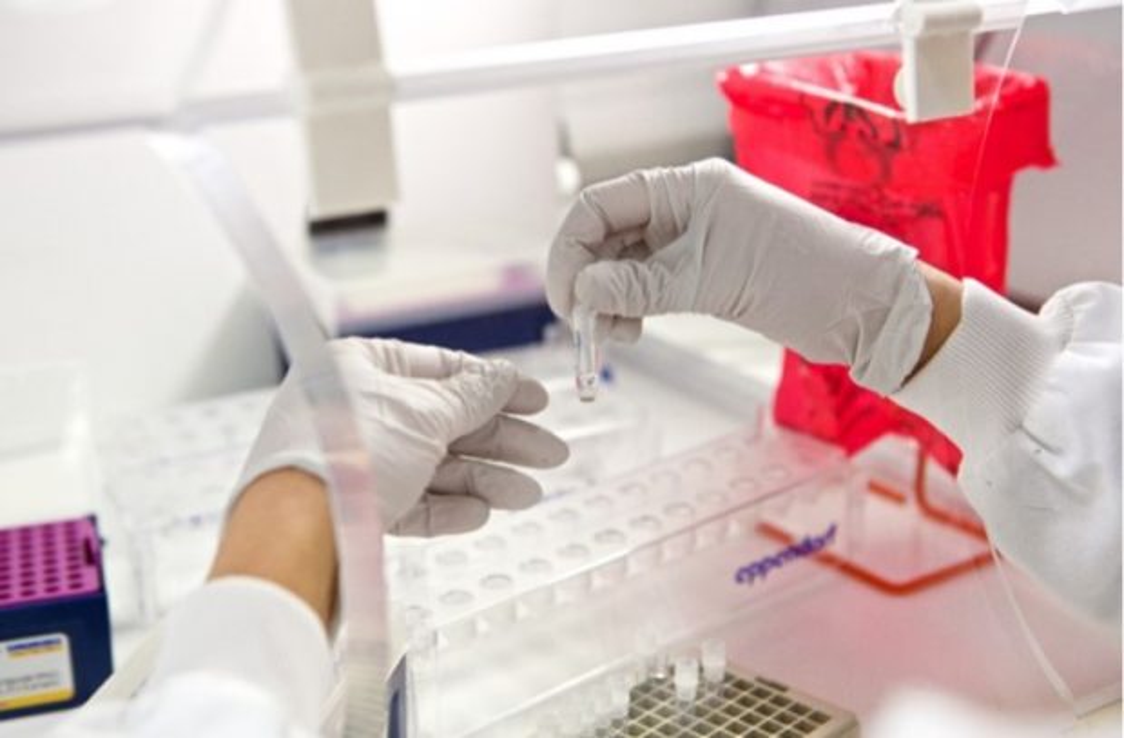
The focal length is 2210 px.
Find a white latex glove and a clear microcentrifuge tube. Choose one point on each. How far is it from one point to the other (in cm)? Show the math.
White latex glove: pixel (740, 269), depth: about 105.9 cm
Clear microcentrifuge tube: pixel (584, 352), depth: about 105.0 cm
Gap across the image: about 8.5 cm
Depth gap = 105.9 - 105.0 = 0.9 cm
Distance = sqrt(gap across the image^2 + depth gap^2) = sqrt(8.5^2 + 0.9^2) = 8.5 cm
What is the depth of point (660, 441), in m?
1.403
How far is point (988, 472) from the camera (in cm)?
104.9
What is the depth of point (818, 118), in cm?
123.3
